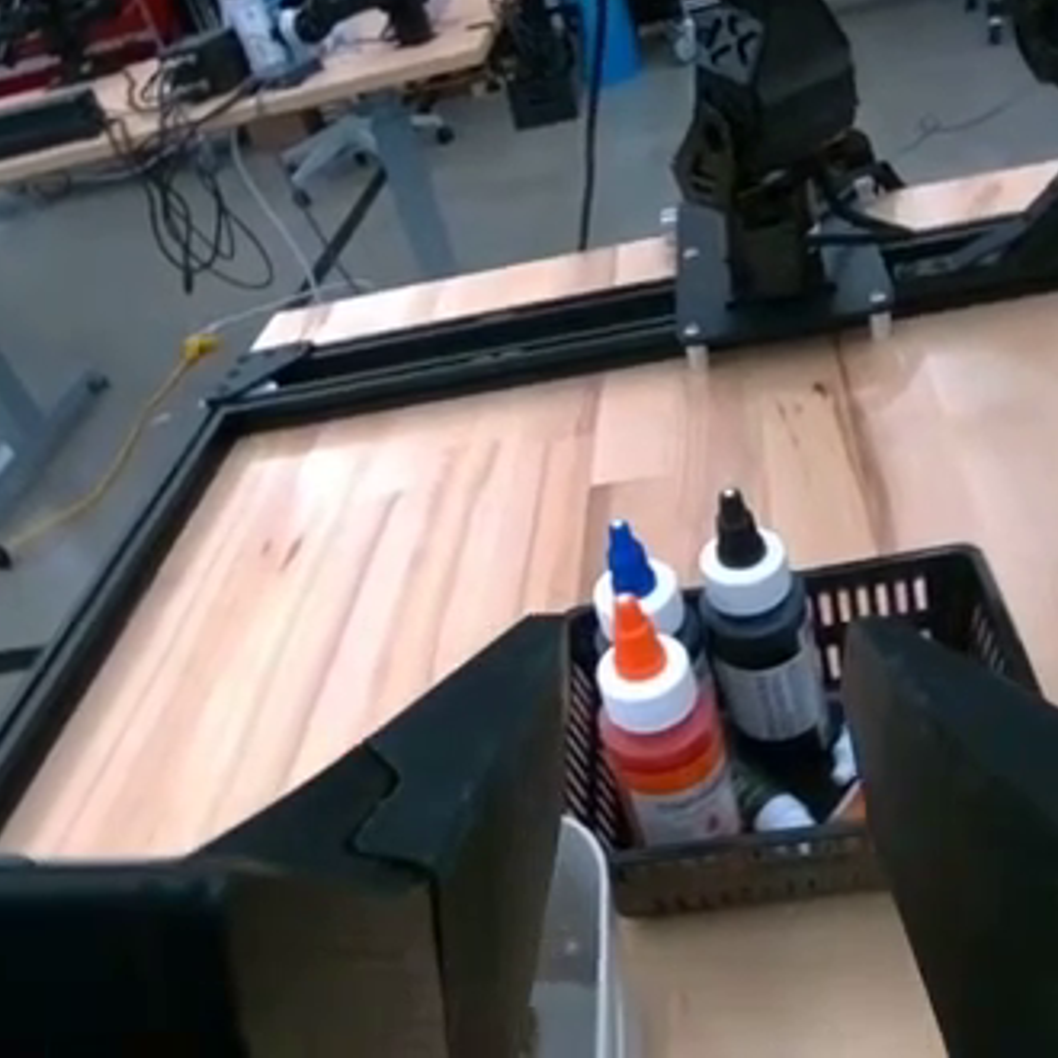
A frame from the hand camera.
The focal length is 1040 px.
Q: If the hand sits mid-frame, which side of it, right or left, has more room to spare because of the white cap located at column 742, row 591?
A: left
Q: To look directly at the basket located at column 934, row 591, should a person facing the camera head-on turn right or left?
A: left
